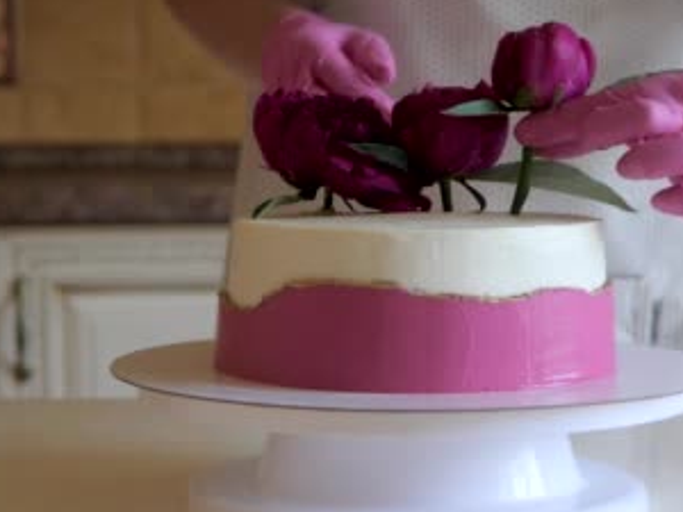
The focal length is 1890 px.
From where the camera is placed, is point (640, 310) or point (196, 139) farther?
point (196, 139)

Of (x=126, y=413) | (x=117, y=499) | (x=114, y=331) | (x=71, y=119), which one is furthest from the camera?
(x=71, y=119)

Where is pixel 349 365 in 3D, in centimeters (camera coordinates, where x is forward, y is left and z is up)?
(70, 0, -4)

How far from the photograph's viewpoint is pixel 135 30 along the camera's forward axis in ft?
7.93

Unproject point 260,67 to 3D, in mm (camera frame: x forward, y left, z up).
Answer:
(1179, 50, 118)

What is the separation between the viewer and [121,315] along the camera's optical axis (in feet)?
6.36

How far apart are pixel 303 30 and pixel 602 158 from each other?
266 mm

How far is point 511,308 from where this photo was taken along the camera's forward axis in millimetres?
706

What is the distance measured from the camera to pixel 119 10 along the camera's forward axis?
7.92 ft

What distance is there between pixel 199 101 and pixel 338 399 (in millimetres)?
1781

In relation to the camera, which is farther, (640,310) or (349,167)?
(640,310)

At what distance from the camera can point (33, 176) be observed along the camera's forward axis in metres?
2.20

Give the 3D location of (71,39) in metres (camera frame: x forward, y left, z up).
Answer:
(2.42, 0.34, 0.28)

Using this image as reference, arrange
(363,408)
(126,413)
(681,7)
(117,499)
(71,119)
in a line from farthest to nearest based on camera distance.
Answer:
(71,119), (681,7), (126,413), (117,499), (363,408)

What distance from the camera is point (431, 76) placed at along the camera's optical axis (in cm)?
123

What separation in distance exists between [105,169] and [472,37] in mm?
1237

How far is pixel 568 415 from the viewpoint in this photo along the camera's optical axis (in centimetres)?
66

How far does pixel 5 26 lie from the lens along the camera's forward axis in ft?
7.94

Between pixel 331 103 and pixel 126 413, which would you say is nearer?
pixel 331 103

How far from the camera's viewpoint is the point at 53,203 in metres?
1.92

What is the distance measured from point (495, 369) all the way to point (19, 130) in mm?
1804

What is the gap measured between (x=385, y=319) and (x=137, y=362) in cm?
13
